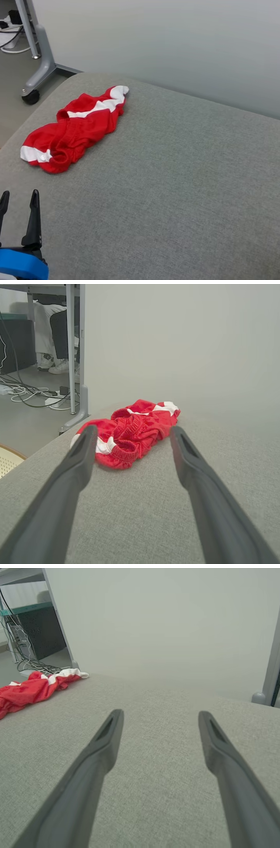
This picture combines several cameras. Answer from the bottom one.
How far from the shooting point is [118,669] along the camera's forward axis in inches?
36.91

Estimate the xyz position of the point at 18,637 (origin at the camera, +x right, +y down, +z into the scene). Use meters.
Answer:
(-1.227, -0.720, 2.042)

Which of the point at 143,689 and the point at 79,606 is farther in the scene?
the point at 79,606

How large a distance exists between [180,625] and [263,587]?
0.861ft

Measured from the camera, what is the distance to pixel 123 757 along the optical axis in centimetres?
26.2

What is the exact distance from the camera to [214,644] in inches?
23.02

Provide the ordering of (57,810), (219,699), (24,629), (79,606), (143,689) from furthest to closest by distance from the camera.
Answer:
1. (24,629)
2. (79,606)
3. (143,689)
4. (219,699)
5. (57,810)

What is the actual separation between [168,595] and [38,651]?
74.96 inches

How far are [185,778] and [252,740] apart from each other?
0.116 metres

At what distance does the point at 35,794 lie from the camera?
9.56 inches

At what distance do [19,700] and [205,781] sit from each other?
15.68 inches

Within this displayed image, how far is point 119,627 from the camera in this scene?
31.46 inches

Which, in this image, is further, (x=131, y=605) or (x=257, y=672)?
(x=131, y=605)

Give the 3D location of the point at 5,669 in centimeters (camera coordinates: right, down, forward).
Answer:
(-136.8, -38.8, 206.5)

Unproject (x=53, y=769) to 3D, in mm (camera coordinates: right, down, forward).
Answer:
(-116, 82, 270)

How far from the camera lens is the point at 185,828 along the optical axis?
0.175 m

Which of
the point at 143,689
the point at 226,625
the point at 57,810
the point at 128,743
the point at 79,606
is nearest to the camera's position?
the point at 57,810

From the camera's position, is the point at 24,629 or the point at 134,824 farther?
the point at 24,629

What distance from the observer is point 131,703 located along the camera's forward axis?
38.8 cm

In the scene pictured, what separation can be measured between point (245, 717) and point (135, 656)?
609mm

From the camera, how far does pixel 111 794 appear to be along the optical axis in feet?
0.724

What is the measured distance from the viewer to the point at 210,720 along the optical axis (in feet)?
0.306

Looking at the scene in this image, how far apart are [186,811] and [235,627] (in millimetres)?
533
